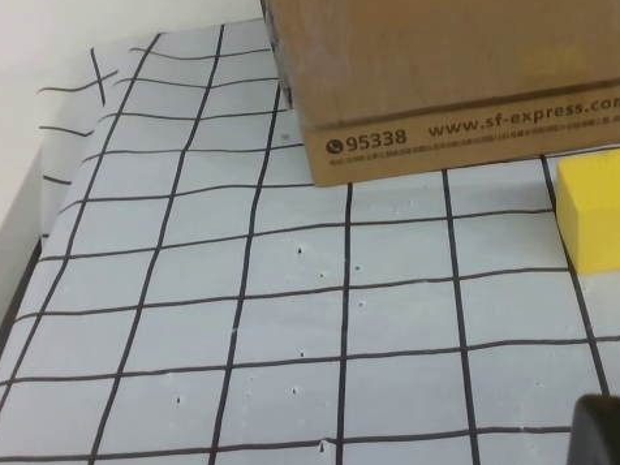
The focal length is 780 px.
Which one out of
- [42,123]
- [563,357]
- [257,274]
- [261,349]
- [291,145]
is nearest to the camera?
[563,357]

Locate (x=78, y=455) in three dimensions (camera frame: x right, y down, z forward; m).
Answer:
(-0.088, 0.085, 0.301)

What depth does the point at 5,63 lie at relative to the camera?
1.974 feet

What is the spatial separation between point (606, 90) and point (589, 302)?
110 millimetres

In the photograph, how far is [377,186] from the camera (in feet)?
1.293

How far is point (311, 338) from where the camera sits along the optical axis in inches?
12.75

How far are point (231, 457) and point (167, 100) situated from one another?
0.922 ft

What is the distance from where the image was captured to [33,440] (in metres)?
0.310

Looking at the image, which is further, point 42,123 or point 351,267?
point 42,123

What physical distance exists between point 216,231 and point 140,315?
0.199ft

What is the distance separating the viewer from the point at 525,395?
0.925 feet

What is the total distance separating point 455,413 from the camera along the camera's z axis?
282 millimetres

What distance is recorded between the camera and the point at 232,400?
1.006 feet

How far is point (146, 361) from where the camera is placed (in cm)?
33.2

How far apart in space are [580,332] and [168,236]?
0.202 m

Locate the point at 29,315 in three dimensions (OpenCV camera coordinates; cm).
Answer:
(-13.1, 3.9, 37.1)

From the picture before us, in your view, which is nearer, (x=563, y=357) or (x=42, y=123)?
(x=563, y=357)

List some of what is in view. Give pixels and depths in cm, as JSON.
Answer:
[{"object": "yellow cube", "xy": [611, 207], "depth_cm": 30.2}]
